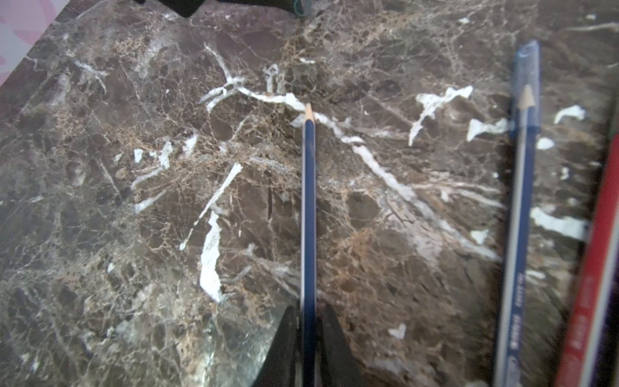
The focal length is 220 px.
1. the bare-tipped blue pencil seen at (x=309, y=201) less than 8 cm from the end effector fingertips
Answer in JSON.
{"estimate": true}
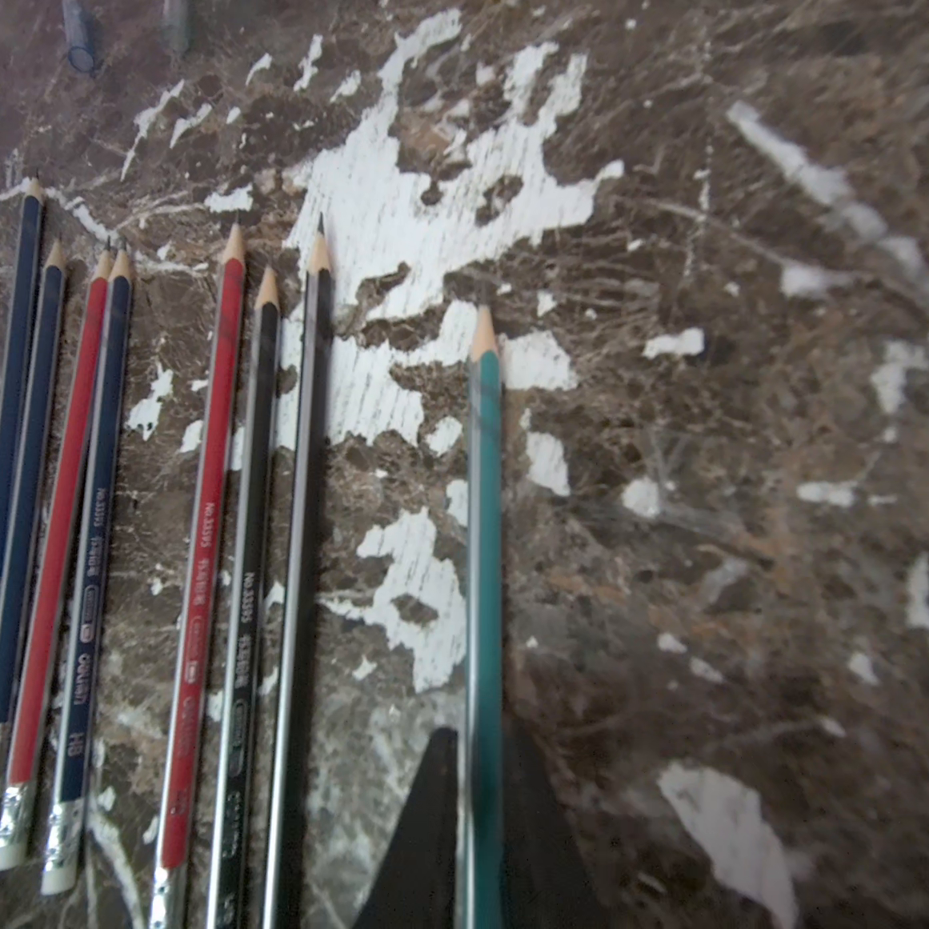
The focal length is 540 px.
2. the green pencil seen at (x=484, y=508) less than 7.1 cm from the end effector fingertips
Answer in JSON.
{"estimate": true}
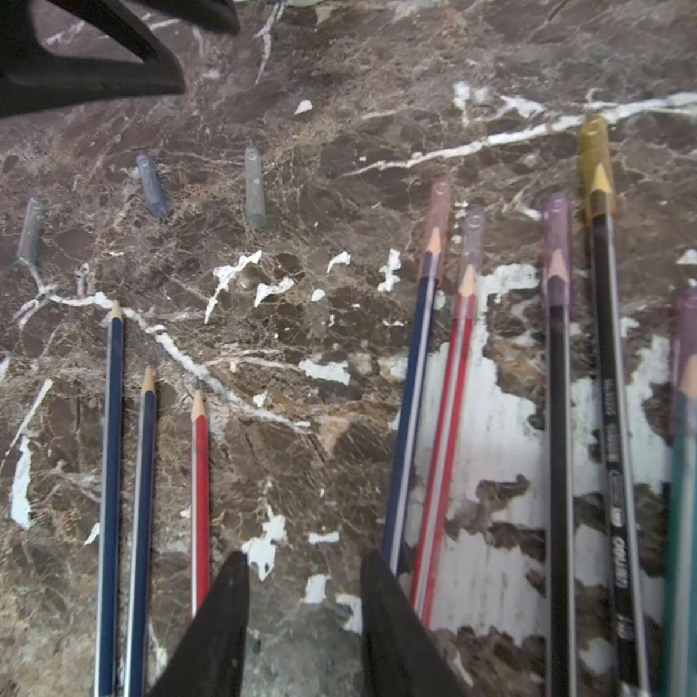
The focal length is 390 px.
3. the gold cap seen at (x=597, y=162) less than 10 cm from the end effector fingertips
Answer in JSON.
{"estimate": false}
